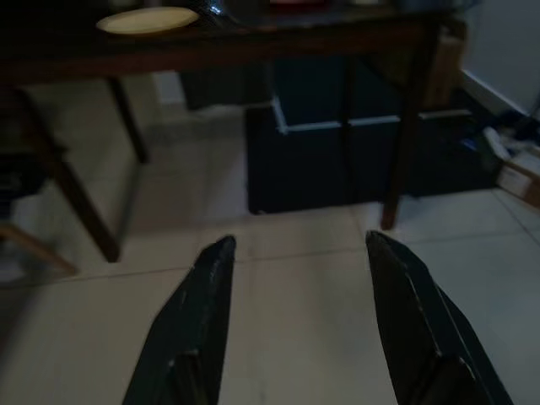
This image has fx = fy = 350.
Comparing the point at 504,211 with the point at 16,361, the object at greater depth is the point at 504,211.
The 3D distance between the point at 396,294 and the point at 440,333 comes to 1.8cm.
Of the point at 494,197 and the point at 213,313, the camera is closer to the point at 213,313.
